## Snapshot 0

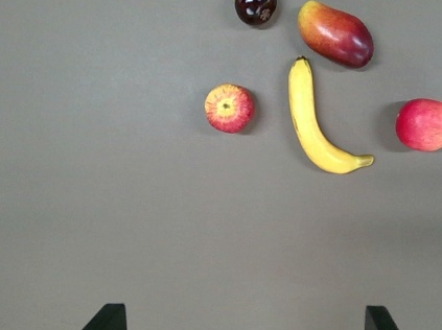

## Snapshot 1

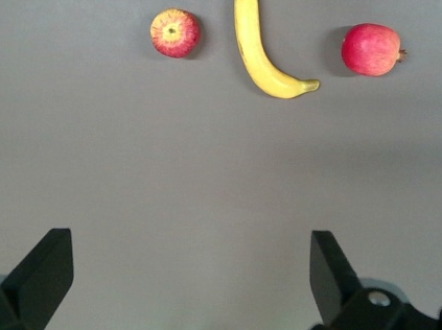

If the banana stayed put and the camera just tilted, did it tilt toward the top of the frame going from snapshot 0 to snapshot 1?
no
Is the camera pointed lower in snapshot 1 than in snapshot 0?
yes
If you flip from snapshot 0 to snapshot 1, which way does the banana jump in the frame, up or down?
up
